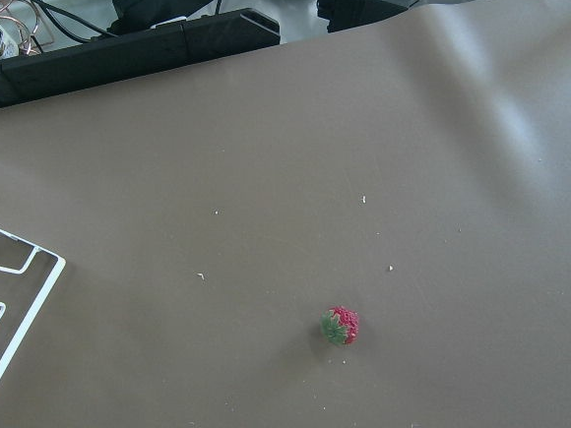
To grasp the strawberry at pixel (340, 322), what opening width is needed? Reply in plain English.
The span of the strawberry at pixel (340, 322) from edge to edge is 3.0cm.
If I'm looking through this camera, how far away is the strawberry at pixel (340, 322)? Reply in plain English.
From the lens, the strawberry at pixel (340, 322) is about 38.4cm away.
